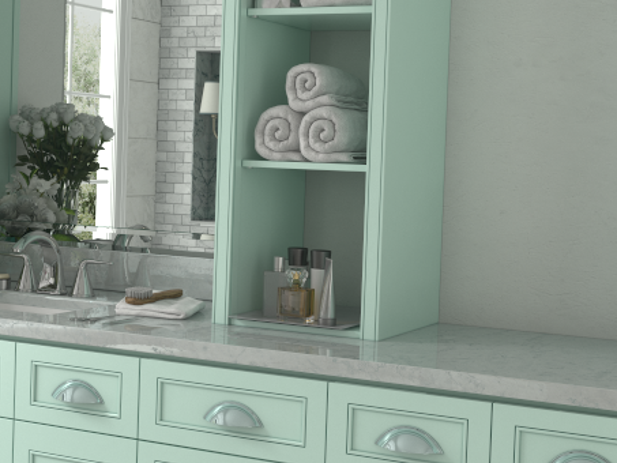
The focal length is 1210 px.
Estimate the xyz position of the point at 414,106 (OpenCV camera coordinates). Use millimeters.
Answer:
(287, -337, 3245)

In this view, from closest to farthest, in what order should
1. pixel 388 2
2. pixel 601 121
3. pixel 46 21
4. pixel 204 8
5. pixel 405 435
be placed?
pixel 405 435 → pixel 388 2 → pixel 601 121 → pixel 204 8 → pixel 46 21

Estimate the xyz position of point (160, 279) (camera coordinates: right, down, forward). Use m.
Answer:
(-0.48, 0.16, 3.91)

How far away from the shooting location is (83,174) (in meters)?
4.05

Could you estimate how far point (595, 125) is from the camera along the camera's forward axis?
327cm

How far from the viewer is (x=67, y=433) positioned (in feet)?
10.6

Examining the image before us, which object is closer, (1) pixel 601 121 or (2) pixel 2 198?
(1) pixel 601 121

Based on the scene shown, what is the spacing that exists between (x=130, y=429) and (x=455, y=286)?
1012 mm

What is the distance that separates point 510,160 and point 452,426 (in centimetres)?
95

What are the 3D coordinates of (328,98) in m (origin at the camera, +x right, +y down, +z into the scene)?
(0.05, -0.35, 3.21)

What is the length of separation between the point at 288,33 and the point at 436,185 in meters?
0.63

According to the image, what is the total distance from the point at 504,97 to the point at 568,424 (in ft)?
3.65

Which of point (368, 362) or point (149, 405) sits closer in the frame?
point (368, 362)

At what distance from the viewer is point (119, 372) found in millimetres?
3144

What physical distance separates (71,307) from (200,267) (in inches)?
16.6

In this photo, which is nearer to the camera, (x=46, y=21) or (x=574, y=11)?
(x=574, y=11)

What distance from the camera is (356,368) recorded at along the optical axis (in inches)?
111

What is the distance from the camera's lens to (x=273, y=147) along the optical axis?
327 cm

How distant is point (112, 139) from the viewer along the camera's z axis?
4.00 meters

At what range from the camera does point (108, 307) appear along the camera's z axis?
3.60m

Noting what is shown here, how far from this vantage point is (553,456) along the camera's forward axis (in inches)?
104

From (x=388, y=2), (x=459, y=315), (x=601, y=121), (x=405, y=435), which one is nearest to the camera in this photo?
(x=405, y=435)

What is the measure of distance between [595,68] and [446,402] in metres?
1.09
